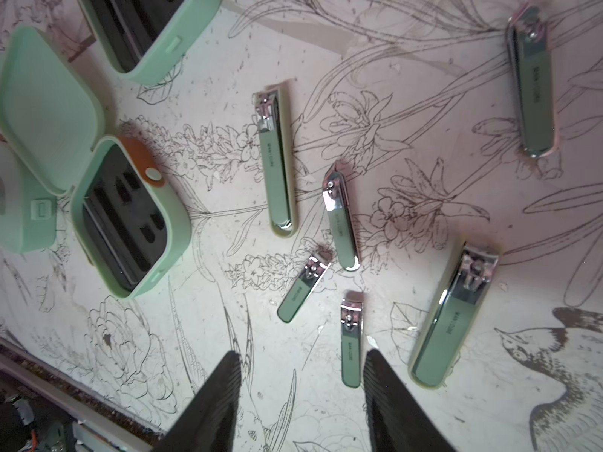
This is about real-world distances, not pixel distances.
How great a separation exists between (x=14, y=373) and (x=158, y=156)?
440 mm

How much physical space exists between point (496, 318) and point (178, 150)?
0.232 meters

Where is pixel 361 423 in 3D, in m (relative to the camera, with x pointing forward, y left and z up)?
(0.171, -0.040, -0.123)

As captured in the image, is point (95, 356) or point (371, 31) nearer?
point (371, 31)

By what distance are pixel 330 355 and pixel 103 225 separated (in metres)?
0.223

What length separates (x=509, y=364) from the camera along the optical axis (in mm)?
133

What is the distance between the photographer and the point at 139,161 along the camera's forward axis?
0.641 feet

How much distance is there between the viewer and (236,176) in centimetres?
18.2

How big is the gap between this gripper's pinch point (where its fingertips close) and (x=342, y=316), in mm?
63

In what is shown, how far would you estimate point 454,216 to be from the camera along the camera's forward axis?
133 mm

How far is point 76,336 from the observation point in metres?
0.301

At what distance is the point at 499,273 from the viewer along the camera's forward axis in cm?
12.9

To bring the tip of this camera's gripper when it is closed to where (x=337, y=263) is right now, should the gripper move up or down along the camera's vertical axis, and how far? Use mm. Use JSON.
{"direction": "up", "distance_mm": 27}

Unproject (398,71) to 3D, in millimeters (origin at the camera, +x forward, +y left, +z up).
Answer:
(133, -51, 76)

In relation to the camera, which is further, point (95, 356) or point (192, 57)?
point (95, 356)

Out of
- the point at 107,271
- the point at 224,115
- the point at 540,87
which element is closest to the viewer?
the point at 540,87

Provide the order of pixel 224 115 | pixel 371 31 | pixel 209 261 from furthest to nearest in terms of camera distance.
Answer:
1. pixel 209 261
2. pixel 224 115
3. pixel 371 31

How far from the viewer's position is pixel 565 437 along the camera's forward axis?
0.129 m

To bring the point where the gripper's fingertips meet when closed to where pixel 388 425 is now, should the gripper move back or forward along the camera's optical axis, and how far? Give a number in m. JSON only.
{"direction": "back", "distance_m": 0.024}

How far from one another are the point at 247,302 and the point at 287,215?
7.5 cm

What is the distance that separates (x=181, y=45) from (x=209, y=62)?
0.073ft

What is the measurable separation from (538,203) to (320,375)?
6.16 inches

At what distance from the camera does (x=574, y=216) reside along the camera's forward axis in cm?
11.4

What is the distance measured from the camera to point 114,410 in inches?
11.57

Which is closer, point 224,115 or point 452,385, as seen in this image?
point 452,385

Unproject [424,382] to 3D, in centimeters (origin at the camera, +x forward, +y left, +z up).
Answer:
(14.7, -7.0, -8.4)

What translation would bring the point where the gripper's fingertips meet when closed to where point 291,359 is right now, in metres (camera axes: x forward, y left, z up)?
(0.090, 0.008, -0.042)
